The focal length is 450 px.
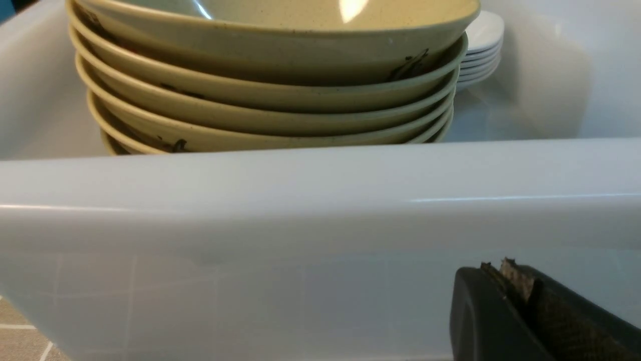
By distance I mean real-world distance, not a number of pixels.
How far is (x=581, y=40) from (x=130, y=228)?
371mm

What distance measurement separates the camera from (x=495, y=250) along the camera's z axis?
122 millimetres

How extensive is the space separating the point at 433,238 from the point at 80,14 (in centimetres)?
17.7

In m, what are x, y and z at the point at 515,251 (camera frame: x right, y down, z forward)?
(0.052, 0.018, 0.123)

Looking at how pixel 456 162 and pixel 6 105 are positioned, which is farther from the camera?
pixel 6 105

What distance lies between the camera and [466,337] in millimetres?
103

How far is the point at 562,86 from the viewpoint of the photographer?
1.242 ft

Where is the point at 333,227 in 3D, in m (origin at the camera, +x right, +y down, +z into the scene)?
(0.003, 0.010, 0.113)

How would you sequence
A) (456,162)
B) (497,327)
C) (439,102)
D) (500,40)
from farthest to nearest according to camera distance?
(500,40)
(439,102)
(456,162)
(497,327)

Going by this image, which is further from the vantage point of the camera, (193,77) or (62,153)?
(62,153)

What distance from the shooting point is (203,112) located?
0.596 feet

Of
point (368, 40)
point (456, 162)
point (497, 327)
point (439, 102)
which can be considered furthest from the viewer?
point (439, 102)

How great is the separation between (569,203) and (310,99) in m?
0.101

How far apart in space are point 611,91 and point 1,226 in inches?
14.07

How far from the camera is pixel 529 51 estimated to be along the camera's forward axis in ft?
1.421

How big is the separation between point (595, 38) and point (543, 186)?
0.955ft

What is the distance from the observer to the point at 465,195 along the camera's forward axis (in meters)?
0.112

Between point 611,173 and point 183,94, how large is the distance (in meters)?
0.149

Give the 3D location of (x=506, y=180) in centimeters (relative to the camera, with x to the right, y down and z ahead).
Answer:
(4.7, -0.2, 11.7)

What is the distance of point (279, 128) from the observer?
185 millimetres

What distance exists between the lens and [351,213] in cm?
11.0

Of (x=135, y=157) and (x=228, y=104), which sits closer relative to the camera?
(x=135, y=157)

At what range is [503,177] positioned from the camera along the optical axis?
0.385 ft
